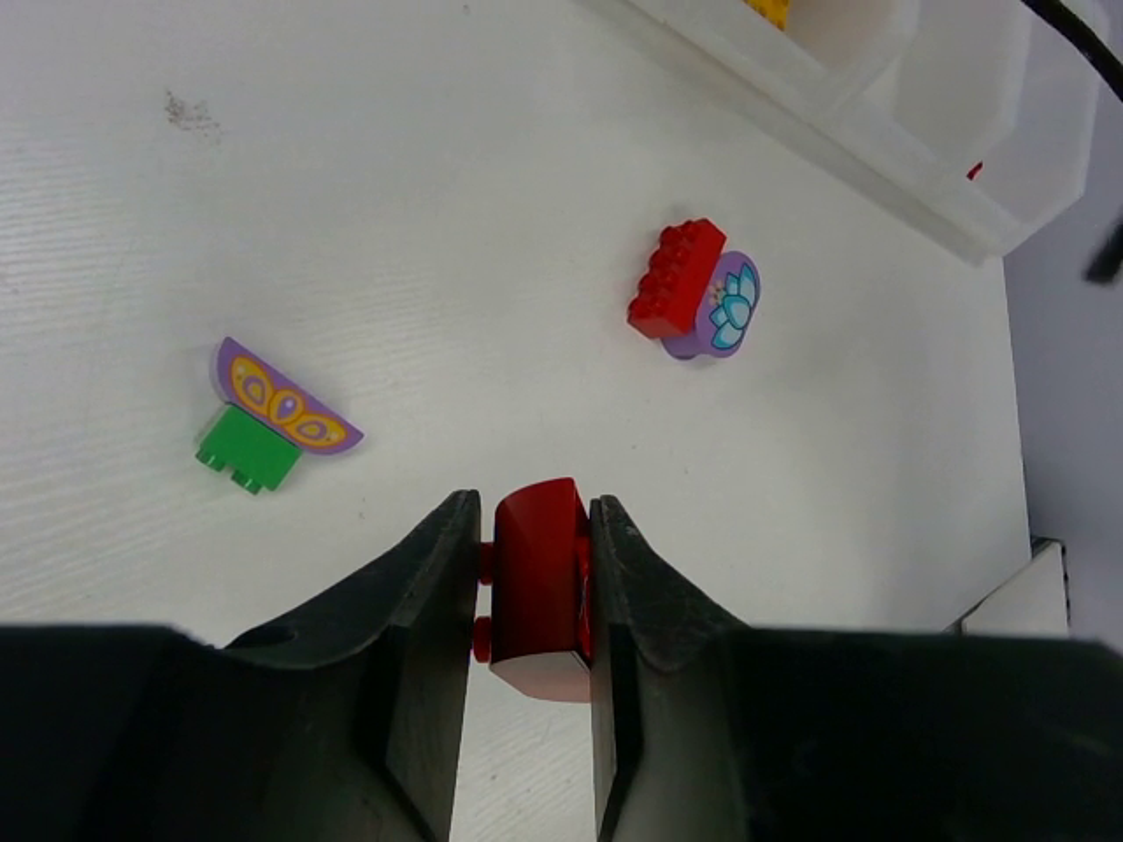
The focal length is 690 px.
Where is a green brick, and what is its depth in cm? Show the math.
Position in the image: (239, 442)
Edges: (210, 428), (283, 477)
Span in the image = √((283 - 210)² + (477 - 428)²) = 88 px
Physical span ≈ 3.1 cm
Distance from the camera = focal length · physical span / span in the image = 690 · 3.1 / 88 = 24.3 cm
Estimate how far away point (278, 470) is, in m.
0.260
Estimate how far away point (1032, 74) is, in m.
0.535
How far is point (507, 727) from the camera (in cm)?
35.4
